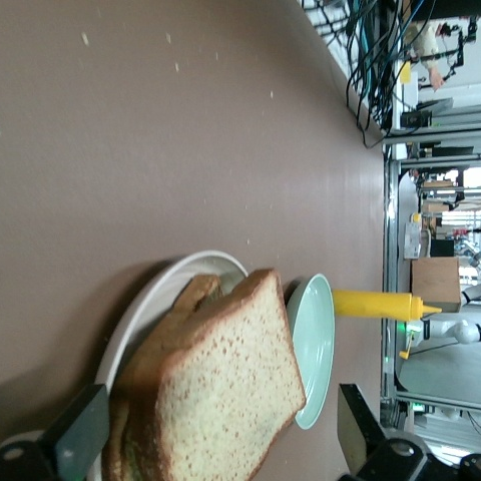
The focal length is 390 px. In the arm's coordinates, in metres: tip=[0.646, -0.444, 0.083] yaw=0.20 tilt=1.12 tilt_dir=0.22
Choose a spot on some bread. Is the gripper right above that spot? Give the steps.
Bread: pixel (206, 403)
Spot straight below the gripper: (72, 359)
Gap right in the picture ≈ 0.041 m
Gap up in the picture ≈ -0.031 m
Picture right, in the arm's axes = (cos(yaw), sin(yaw)) = (cos(0.20), sin(0.20)) = (0.980, 0.199)
Picture up, in the arm's axes = (-sin(yaw), cos(yaw)) = (-0.199, 0.980)
Move = gap right * picture right + gap up * picture up = 0.041 * (0.980, 0.199) + (-0.031) * (-0.199, 0.980) = (0.046, -0.022) m
New position = tip + move = (0.646, -0.444) + (0.046, -0.022) = (0.692, -0.466) m
Length of the move = sqrt(0.046^2 + (-0.022)^2) = 0.051 m
Lined up (within 0.02 m)? 0.051 >= 0.02, so no
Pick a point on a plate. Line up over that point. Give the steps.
Plate: pixel (311, 310)
Spot straight below the gripper: (72, 359)
Gap right in the picture ≈ 0.404 m
Gap up in the picture ≈ -0.062 m (as if seen from straight overhead; perspective puts the point's pixel above the landing spot)
Picture right, in the arm's axes = (cos(yaw), sin(yaw)) = (cos(0.20), sin(0.20)) = (0.980, 0.199)
Picture up, in the arm's axes = (-sin(yaw), cos(yaw)) = (-0.199, 0.980)
Move = gap right * picture right + gap up * picture up = 0.404 * (0.980, 0.199) + (-0.062) * (-0.199, 0.980) = (0.408, 0.020) m
New position = tip + move = (0.646, -0.444) + (0.408, 0.020) = (1.054, -0.424) m
Length of the move = sqrt(0.408^2 + 0.020^2) = 0.408 m
Lined up before the move (within 0.02 m)? 0.408 >= 0.02, so no
